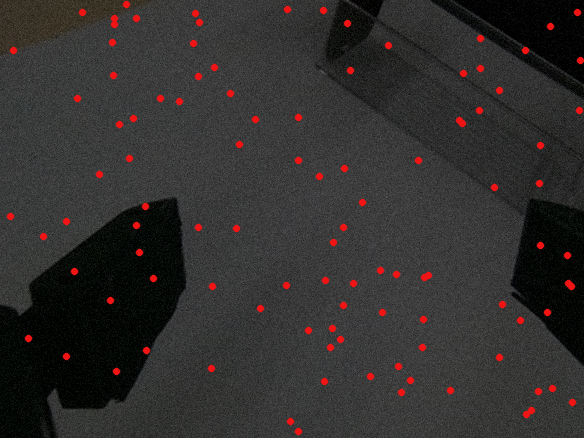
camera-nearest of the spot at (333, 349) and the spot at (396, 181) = The spot at (333, 349)
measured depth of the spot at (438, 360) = 24.7 centimetres
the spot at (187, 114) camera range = 31.4 centimetres
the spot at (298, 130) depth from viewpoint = 32.9 centimetres
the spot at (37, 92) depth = 29.6 centimetres
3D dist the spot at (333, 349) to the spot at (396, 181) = 15.0 centimetres
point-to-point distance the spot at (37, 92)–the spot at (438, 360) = 33.3 centimetres
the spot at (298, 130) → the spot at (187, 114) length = 8.8 centimetres
